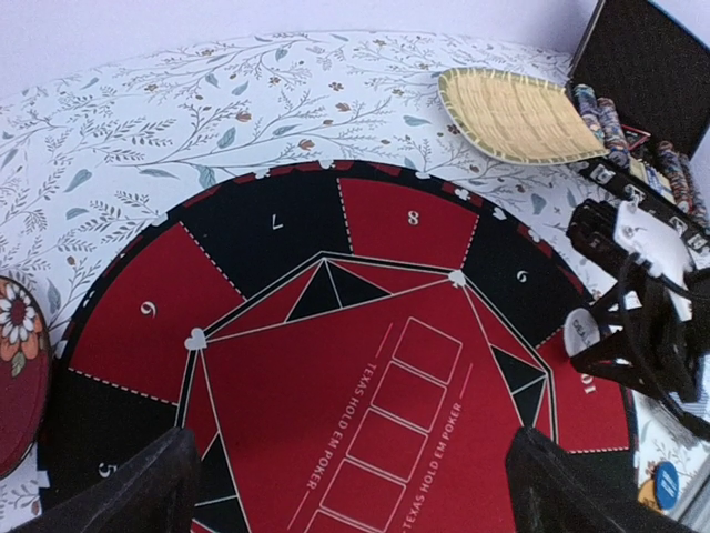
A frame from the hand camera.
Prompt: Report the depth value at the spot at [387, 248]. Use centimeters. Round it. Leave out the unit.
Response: 30

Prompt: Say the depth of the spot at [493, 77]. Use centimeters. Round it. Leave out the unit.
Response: 42

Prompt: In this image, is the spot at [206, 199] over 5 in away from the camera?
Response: Yes.

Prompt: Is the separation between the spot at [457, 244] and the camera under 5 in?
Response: No.

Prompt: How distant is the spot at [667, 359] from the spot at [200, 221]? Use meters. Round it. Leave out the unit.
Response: 0.33

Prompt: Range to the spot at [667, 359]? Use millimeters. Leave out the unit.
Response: 160

